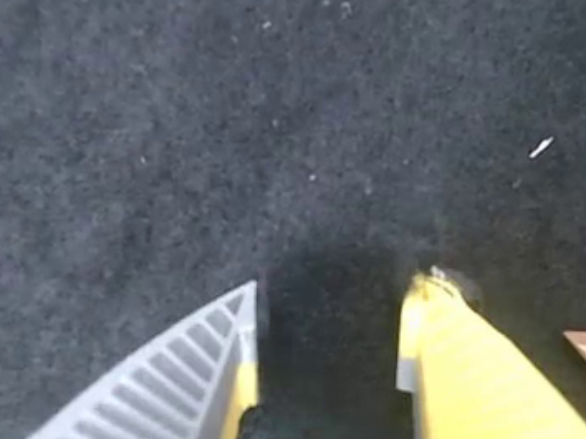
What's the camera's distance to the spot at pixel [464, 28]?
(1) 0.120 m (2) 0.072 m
(1)
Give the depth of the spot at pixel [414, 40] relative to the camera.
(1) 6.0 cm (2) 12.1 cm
(2)
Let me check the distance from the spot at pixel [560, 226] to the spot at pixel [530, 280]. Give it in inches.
0.4 in
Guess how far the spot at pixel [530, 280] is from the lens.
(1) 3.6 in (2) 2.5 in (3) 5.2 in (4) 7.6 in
(3)
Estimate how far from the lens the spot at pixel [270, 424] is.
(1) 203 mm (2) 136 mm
(2)
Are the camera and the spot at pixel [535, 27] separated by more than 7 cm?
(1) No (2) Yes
(2)
